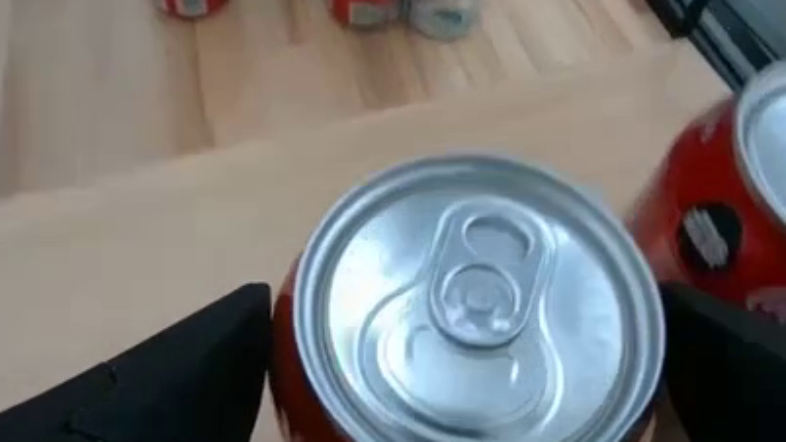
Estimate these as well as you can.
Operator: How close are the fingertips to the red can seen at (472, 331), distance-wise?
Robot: 0.020 meters
